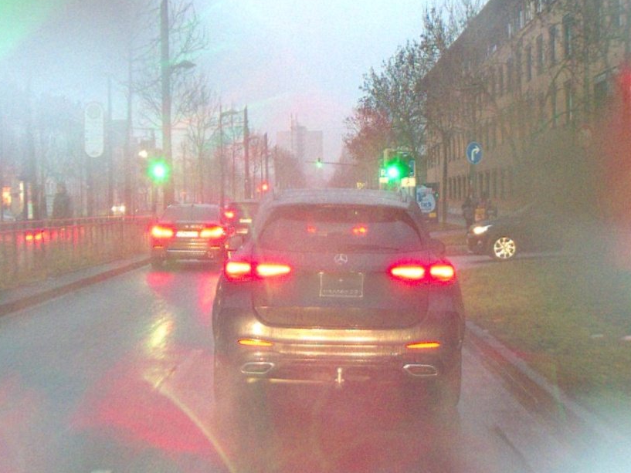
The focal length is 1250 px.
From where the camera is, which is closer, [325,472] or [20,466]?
[20,466]

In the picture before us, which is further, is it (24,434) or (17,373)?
(17,373)

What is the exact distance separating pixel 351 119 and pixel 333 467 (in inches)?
86.9

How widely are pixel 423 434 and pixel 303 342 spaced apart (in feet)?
3.24

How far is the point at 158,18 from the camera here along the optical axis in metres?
38.0

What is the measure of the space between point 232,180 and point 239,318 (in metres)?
0.88

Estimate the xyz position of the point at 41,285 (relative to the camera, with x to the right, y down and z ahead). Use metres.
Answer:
(-4.46, 0.77, 20.39)

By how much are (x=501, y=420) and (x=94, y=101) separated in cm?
2453

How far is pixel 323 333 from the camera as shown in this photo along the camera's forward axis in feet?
27.4

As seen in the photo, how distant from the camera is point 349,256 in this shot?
8415 mm

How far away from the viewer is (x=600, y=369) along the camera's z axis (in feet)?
33.6

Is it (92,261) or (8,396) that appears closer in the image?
(8,396)

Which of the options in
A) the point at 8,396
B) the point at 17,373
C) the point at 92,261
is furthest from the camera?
the point at 92,261

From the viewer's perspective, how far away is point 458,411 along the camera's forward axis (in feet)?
27.3

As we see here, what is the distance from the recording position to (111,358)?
829cm

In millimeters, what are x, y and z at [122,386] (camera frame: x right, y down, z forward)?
(-1247, 931, 8116)

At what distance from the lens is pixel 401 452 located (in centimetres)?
824

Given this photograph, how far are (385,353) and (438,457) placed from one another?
0.75 meters

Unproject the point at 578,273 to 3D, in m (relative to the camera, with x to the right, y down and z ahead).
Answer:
(4.68, 0.63, 22.20)

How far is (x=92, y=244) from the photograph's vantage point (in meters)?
27.5

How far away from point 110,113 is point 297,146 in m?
24.2

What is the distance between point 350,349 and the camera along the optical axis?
8.35 meters

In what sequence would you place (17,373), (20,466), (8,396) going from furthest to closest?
1. (17,373)
2. (8,396)
3. (20,466)
